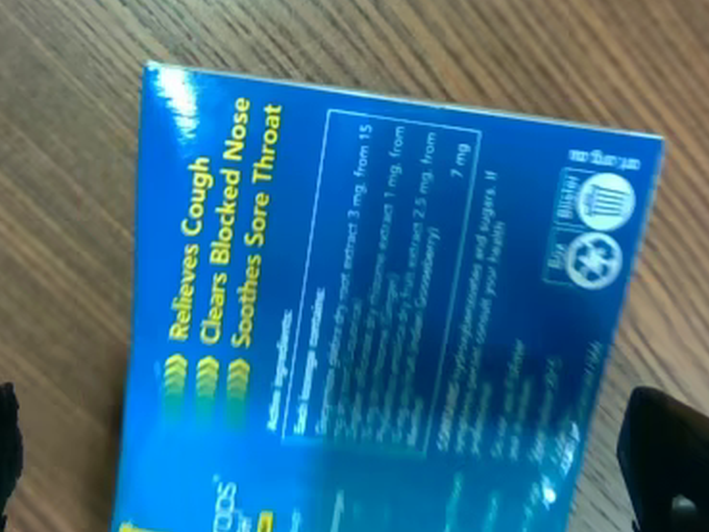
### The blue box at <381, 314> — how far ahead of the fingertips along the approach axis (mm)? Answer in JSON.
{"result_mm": 9}

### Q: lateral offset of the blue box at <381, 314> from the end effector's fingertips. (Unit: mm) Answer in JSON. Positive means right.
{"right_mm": 10}

